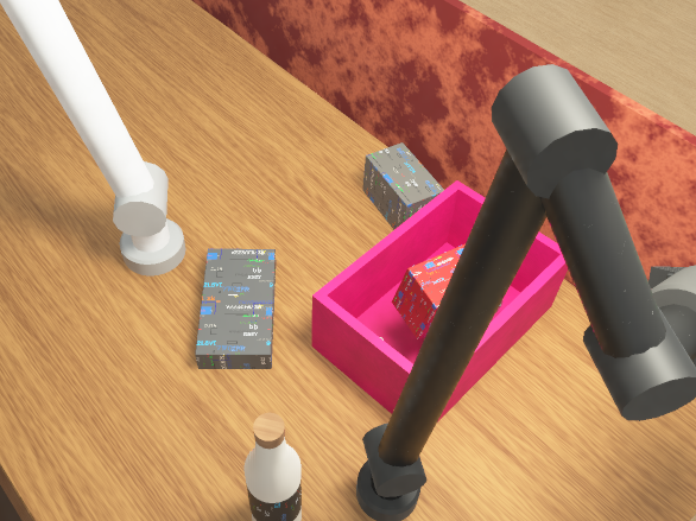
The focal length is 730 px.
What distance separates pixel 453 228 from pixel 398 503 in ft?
1.460

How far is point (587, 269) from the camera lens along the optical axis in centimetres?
48.6

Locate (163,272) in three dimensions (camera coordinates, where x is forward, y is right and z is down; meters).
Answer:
(1.094, -0.278, 0.018)

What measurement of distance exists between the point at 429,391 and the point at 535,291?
1.114ft

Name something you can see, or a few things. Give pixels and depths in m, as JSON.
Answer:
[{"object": "bottle", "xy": [273, 480], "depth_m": 0.739}, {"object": "box", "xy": [236, 310], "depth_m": 1.019}]

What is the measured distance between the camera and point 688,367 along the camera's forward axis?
0.493 metres

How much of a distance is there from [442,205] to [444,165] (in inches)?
17.50

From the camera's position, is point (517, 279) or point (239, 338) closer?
point (239, 338)

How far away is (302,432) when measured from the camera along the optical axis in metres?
0.945

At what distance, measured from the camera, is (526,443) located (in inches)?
37.43

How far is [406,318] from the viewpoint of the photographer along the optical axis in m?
0.960

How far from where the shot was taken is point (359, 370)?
96.5 centimetres

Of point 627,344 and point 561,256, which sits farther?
point 561,256

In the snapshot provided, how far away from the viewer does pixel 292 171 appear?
1.255 m

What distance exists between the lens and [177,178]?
1.233 m

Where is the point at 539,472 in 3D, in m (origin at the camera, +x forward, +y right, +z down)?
(0.926, 0.240, 0.267)

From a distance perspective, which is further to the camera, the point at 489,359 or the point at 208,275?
the point at 208,275

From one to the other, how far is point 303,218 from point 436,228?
0.733 ft
